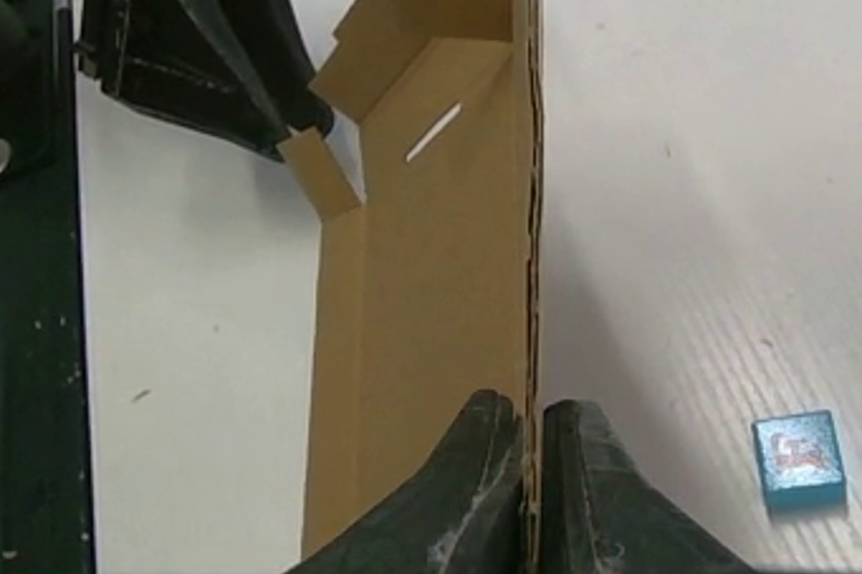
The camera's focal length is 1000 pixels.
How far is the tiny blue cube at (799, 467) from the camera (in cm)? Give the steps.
True span: about 3.6 cm
Opposite edges: (792, 416), (807, 514)
Span in pixels = sqrt((807 - 792)^2 + (514 - 416)^2) = 99 px
Distance = focal length * true span / span in pixels = 1000 * 3.6 / 99 = 36.4 cm
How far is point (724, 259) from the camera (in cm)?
41.9
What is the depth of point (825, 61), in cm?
45.4
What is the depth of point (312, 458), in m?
0.418
